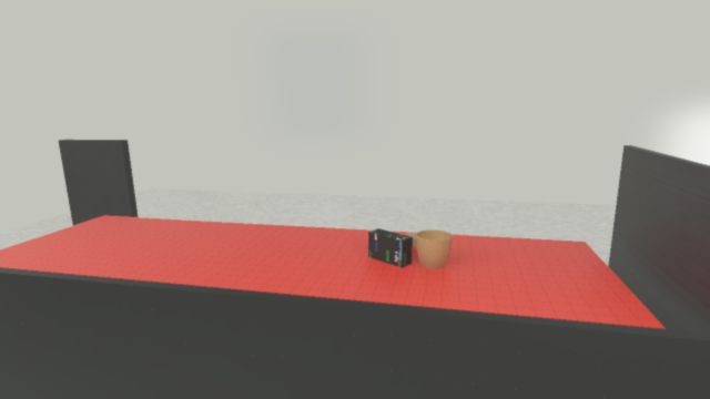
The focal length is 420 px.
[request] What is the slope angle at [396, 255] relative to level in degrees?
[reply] 90°
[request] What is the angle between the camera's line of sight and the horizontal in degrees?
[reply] 13°
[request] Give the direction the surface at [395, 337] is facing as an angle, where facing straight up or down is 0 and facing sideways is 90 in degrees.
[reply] 90°
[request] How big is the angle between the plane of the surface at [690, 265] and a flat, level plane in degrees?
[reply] 90°
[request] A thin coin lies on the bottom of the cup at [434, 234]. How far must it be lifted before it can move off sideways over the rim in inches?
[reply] 3.1 inches
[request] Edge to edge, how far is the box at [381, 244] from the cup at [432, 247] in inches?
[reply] 0.4 inches
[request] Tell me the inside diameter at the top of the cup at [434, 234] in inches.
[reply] 3.4 inches
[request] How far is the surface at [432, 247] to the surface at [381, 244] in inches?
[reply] 5.7 inches
